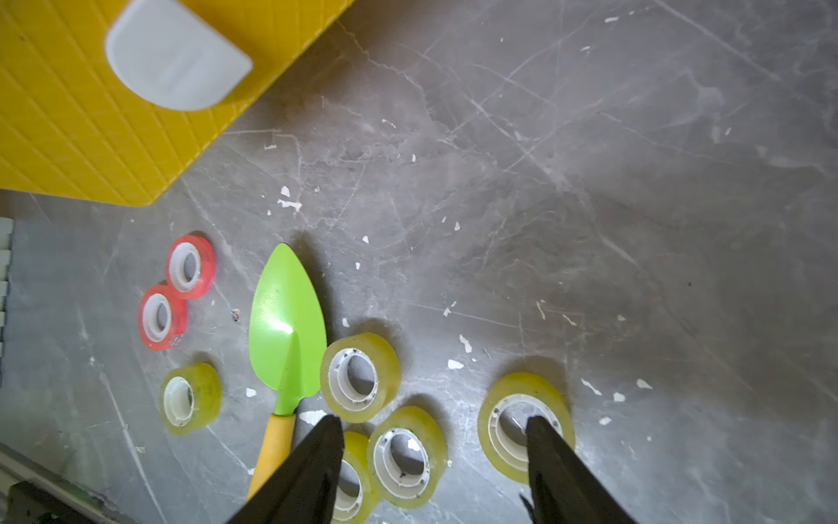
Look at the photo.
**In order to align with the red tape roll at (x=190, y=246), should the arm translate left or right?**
Left

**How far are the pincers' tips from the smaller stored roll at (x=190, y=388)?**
23.5 centimeters

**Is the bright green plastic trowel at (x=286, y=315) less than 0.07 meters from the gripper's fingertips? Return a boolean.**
False

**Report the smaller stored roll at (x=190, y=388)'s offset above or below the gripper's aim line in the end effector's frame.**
Down: 9.8 centimeters

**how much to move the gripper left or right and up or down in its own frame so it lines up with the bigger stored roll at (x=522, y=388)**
Right: 4.8 centimeters; down: 3.4 centimeters

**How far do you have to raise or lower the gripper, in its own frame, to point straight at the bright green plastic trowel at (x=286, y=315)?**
Down: 4.2 centimeters

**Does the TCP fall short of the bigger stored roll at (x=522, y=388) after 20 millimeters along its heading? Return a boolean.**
True

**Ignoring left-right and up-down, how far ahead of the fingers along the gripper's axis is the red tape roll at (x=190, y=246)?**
16.9 centimeters

